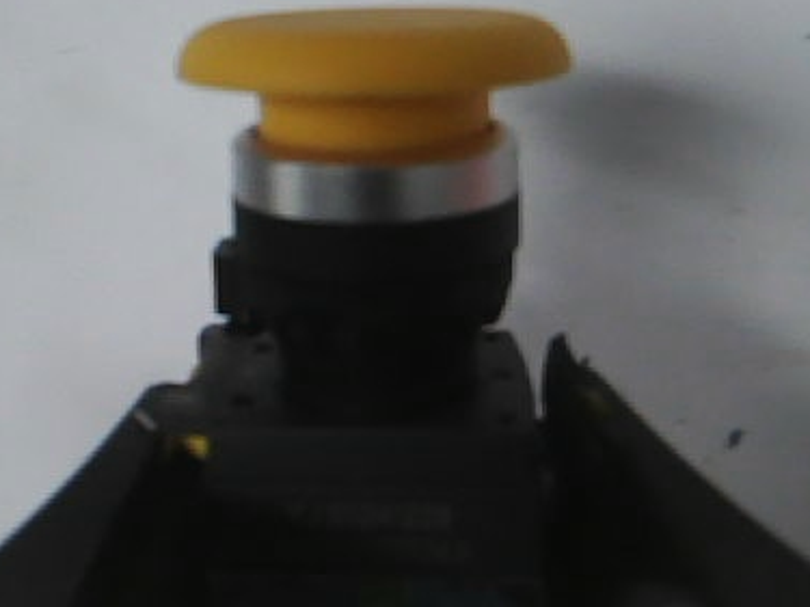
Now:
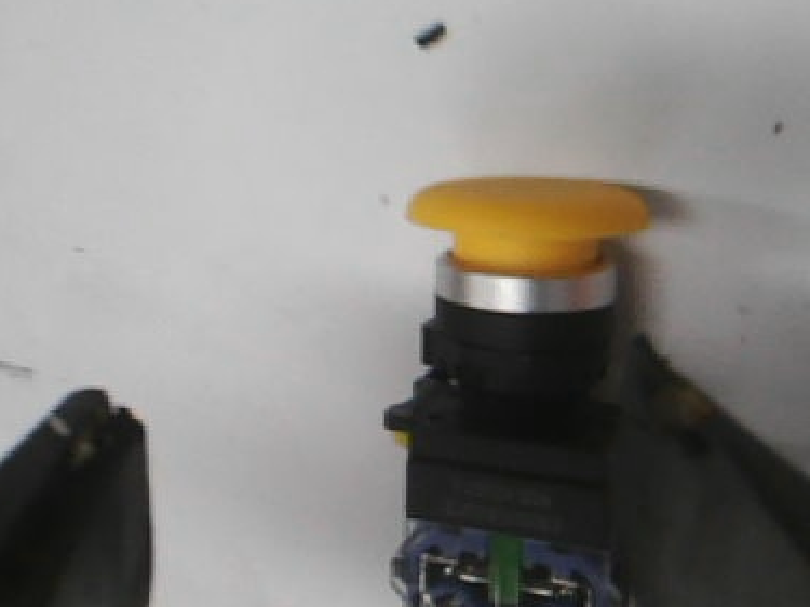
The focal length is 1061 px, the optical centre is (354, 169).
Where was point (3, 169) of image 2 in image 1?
out of view
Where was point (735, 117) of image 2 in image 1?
[769, 17]
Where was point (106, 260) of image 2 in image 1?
[94, 66]
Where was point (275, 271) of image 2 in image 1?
hidden
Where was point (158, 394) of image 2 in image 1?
[126, 211]
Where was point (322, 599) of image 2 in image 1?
hidden
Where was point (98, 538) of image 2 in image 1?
on the gripper
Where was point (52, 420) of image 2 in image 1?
on the gripper
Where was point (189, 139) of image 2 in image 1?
out of view
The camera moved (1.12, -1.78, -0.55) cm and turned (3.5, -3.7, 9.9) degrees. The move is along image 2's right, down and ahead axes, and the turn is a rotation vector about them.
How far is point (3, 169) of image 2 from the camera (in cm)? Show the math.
In image 1: out of view, so can't triangulate
Depth by eye ≈ 22.1 cm
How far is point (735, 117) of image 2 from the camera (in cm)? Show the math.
In image 1: (769, 17)
Lens distortion: small
Corrected for the turn = (769, 17) rotated by (-3.5, 3.7, -9.9) degrees = (818, 3)
Parallax in y = 3 - 117 = -114 px
Pixels from centre = 3 - 169 = -166 px
Depth = (focal length × move down - pixels from centre × move ahead) / parallax = (1061 × (-1.78) - (-166) × (-0.55)) / (-114) = (-1888.58 - 91.3) / (-114) = -1979.88 / (-114) = 17.4 cm
